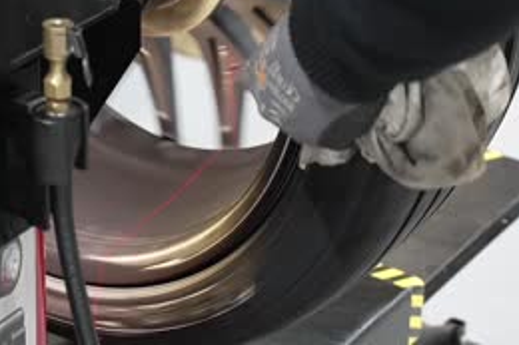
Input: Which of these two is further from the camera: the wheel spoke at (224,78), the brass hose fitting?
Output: the wheel spoke
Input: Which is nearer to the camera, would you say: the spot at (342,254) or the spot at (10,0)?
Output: the spot at (10,0)
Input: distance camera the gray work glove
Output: about 5.6 ft
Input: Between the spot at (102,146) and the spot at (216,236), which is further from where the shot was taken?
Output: the spot at (102,146)
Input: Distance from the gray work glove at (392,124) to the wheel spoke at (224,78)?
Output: about 1.9 ft
